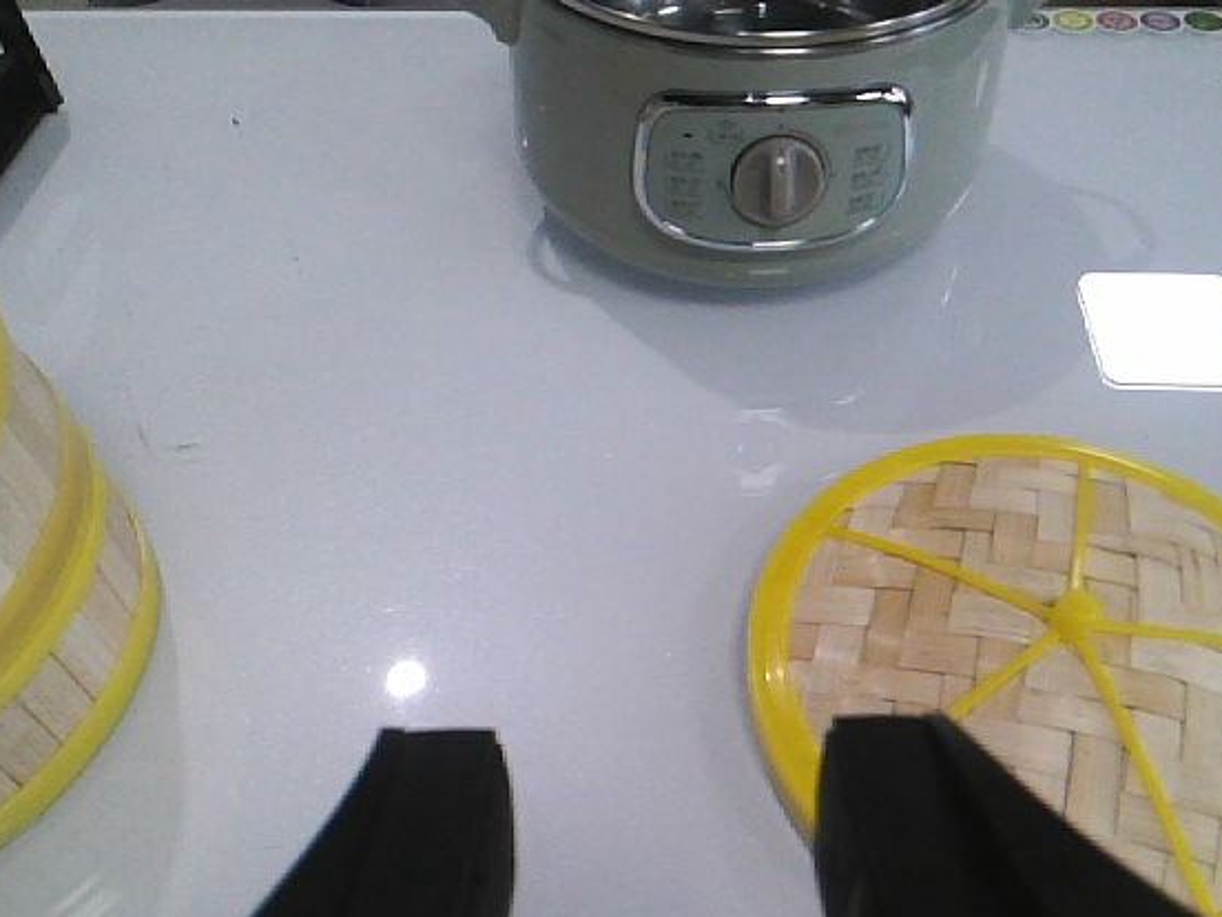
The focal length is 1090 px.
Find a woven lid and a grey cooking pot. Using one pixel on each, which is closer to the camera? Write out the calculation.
Woven lid: at (1048, 592), depth ≈ 39.5 cm
Grey cooking pot: at (725, 142), depth ≈ 46.2 cm
Comparison: 39.5 < 46.2
Closer to the camera: woven lid
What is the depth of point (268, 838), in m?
0.381
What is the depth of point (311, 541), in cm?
46.3
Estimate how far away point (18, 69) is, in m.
0.642
